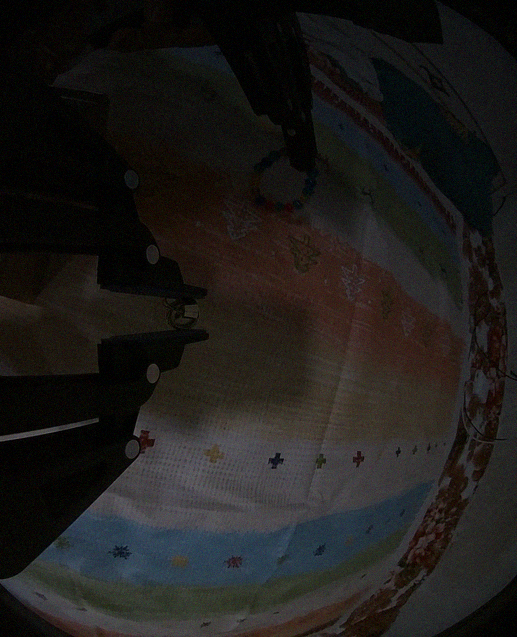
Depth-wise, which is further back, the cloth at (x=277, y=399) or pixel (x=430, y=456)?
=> pixel (x=430, y=456)
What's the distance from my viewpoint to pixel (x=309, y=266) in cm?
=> about 22.5 cm
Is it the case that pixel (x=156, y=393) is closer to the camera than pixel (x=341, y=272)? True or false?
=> true
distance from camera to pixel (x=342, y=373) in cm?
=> about 23.3 cm
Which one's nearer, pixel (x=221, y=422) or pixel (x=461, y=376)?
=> pixel (x=221, y=422)
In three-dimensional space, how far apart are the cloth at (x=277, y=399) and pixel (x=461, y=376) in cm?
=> about 49.4 cm
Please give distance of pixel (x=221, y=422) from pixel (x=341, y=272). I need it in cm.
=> about 18.6 cm
